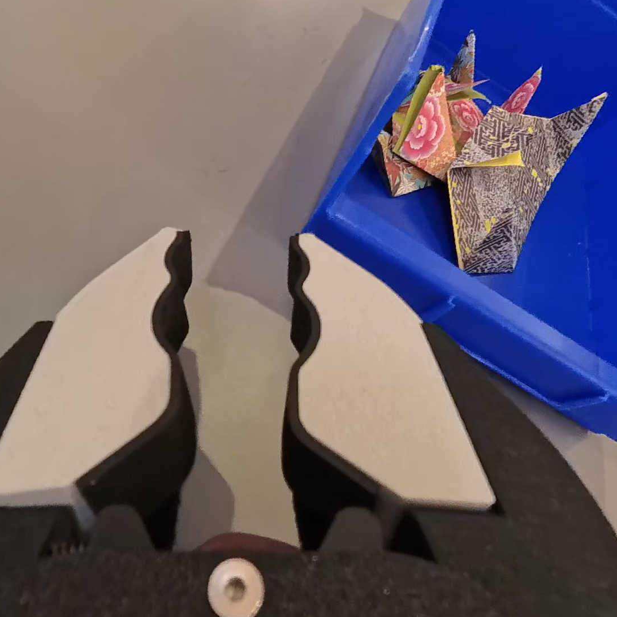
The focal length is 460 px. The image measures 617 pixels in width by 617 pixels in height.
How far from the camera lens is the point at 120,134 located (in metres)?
0.200

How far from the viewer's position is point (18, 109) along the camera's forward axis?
180 millimetres

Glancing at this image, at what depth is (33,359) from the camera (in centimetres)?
7.6

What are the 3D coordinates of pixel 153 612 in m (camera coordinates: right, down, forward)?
(-0.017, 0.031, 0.048)

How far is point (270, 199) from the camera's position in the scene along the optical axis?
0.230 meters

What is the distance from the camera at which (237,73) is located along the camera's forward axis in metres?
0.255

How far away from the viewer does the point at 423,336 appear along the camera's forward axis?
0.094m

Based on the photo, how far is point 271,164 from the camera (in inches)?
9.42

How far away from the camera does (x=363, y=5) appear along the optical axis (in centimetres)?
35.2

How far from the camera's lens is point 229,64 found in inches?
10.01
